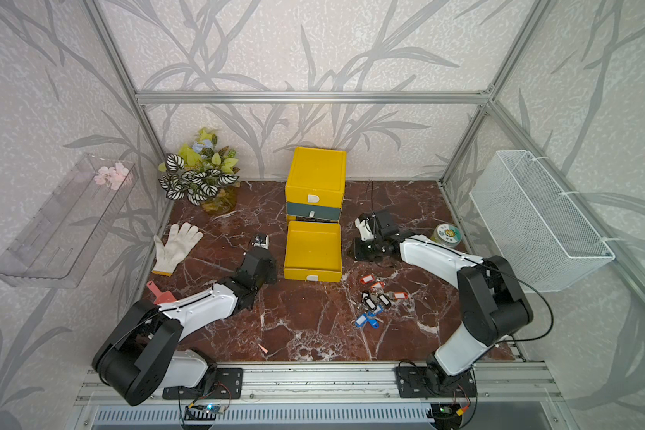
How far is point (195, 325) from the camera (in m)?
0.52
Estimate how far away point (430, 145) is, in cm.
114.6
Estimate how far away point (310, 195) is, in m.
0.91
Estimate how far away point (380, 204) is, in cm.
115.1
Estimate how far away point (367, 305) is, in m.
0.88
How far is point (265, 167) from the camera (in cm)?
122.4
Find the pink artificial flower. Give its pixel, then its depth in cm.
(114, 176), 78.3 cm
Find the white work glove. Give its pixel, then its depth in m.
(182, 239), 1.036 m
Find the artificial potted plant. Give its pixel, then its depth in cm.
(204, 173), 87.9 cm
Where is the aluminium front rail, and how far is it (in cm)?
(495, 382), 76.5 cm
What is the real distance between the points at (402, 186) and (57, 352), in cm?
122.9
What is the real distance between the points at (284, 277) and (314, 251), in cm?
14.8
